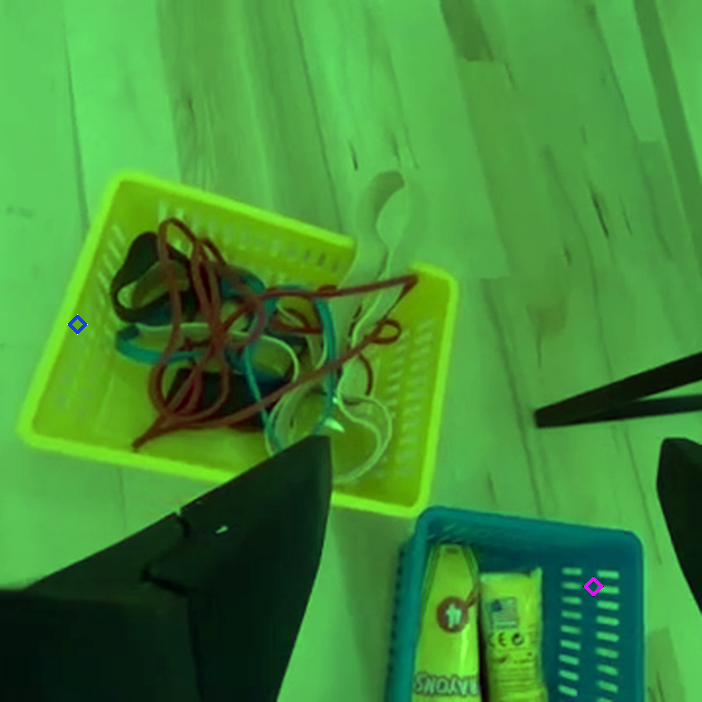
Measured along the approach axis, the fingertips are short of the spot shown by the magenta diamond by 0.150 metres.
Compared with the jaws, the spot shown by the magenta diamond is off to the right.
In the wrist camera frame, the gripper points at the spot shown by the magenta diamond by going down.
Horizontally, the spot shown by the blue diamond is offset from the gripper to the left.
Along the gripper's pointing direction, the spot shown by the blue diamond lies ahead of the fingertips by 0.130 metres.
